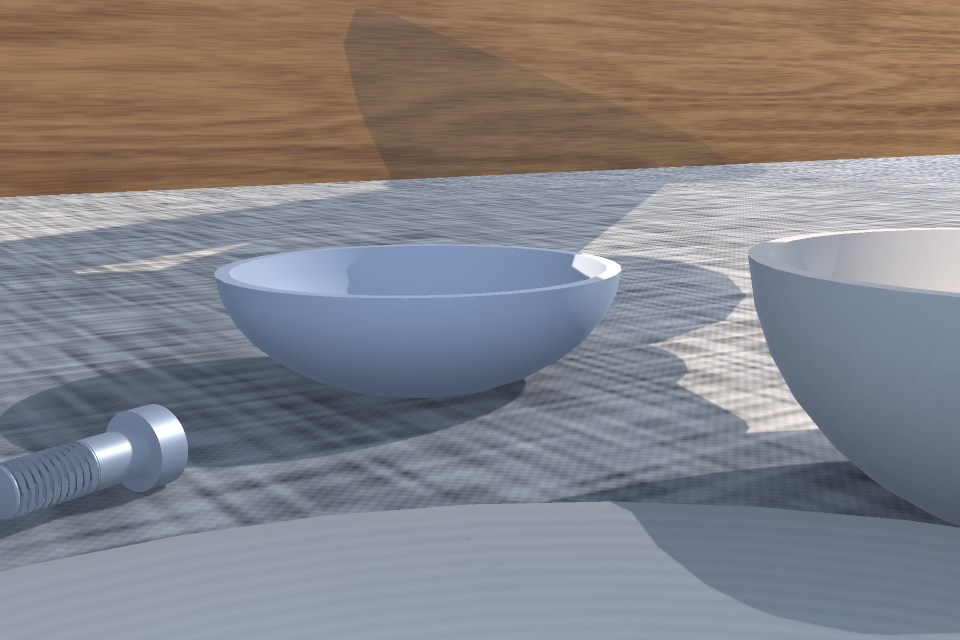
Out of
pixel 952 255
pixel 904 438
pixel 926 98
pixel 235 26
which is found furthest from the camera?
pixel 926 98

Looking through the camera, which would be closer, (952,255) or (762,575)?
(762,575)

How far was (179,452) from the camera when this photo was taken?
0.605ft

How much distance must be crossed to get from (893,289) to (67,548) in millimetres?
109

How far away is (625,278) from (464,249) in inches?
4.86

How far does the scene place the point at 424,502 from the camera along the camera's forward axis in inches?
7.09

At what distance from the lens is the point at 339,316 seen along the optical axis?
0.721ft

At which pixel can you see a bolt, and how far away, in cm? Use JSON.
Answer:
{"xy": [97, 462], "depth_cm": 17.5}

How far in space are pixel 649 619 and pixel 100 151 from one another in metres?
0.77

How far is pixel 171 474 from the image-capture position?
0.18 m

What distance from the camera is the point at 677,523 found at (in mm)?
128

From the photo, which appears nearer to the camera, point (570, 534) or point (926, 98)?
point (570, 534)

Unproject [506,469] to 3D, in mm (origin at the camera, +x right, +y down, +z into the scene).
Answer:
(4, 24, 196)

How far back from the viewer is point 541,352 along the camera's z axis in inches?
9.21

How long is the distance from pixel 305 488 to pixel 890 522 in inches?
3.61

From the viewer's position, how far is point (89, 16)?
0.80 m

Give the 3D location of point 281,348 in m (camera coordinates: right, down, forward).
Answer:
(-0.037, 0.005, 0.233)

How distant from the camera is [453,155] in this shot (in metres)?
0.97
